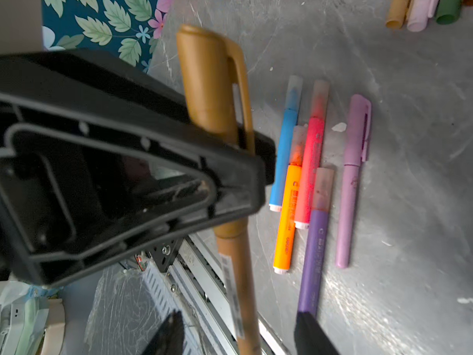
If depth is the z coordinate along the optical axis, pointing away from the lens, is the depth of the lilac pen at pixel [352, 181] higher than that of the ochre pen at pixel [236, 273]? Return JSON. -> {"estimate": "yes"}
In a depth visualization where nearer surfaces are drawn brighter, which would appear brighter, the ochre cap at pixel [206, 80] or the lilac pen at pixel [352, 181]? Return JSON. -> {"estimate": "the ochre cap"}
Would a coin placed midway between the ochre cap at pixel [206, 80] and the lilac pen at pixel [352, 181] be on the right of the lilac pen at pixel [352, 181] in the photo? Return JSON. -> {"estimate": "no"}
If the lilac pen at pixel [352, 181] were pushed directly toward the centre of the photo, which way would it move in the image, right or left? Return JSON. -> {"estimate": "left"}
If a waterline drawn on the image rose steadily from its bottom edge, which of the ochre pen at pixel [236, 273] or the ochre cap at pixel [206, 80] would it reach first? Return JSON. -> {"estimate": "the ochre pen"}
